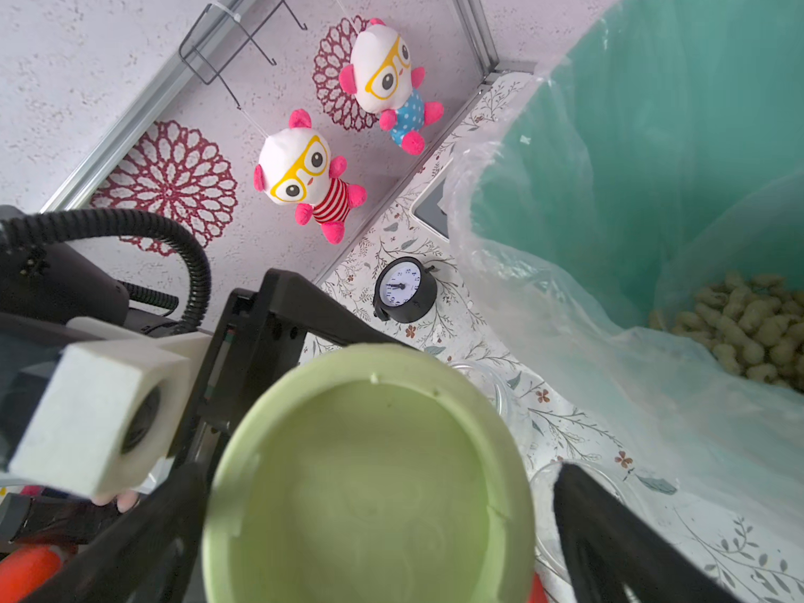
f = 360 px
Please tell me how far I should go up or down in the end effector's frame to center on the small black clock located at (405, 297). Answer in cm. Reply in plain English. The gripper's vertical error to the small black clock located at (405, 297), expressed in its own frame, is 15.9 cm down.
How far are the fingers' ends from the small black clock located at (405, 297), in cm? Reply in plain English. The small black clock located at (405, 297) lies roughly 42.3 cm from the fingertips.
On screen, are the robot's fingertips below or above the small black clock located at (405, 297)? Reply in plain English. In the picture, the robot's fingertips are below the small black clock located at (405, 297).
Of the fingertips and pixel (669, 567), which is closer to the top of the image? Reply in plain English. The fingertips are closer to the top edge than pixel (669, 567).
